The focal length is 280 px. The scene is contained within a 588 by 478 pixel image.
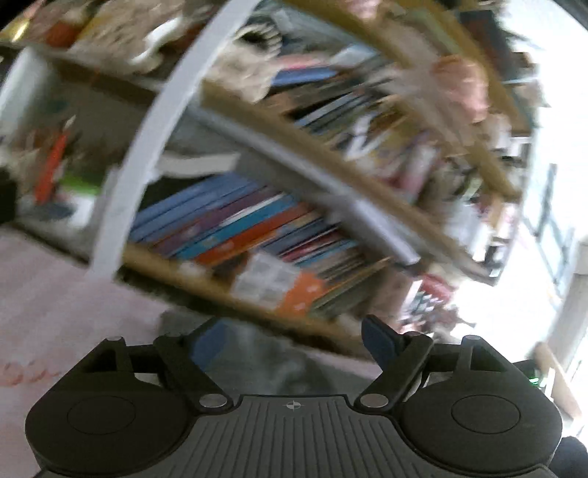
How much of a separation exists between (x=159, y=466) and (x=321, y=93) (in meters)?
0.546

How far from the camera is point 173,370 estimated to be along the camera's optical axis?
0.233ft

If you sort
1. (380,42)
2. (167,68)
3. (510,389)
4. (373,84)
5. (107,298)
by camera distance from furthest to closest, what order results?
(373,84) > (380,42) > (167,68) > (107,298) > (510,389)

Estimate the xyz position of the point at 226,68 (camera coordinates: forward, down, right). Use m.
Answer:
(0.334, -0.279, -0.102)

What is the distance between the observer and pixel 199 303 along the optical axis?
17.69 inches

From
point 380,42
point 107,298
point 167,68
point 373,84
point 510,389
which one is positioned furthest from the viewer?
point 373,84

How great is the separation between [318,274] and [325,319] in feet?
0.298

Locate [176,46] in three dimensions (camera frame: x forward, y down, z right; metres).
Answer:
(0.330, -0.350, -0.199)

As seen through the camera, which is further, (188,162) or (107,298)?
(188,162)

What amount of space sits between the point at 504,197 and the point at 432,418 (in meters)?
0.913

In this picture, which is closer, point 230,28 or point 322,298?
point 230,28

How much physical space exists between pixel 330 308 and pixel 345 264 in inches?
3.80

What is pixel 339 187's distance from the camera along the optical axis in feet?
1.535

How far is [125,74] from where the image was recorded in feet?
1.061

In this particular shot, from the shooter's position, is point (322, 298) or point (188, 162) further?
point (322, 298)

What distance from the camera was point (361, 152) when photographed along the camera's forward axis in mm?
510

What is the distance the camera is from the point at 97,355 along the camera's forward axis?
0.236 ft

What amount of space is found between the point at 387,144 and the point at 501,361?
21.56 inches

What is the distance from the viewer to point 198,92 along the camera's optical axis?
15.70 inches

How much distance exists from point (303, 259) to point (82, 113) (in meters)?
0.657

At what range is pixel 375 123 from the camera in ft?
1.666

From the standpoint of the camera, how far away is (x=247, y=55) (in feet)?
1.102

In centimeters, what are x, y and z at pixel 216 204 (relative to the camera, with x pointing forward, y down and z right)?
(45.3, -8.5, -13.4)
